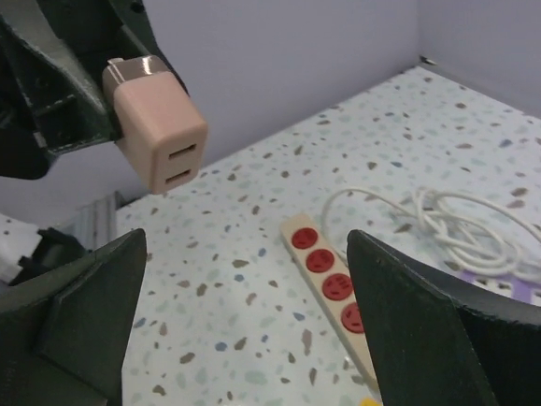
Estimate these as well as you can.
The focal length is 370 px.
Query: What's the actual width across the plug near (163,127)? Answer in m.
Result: 0.057 metres
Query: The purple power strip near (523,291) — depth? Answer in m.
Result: 0.357 metres
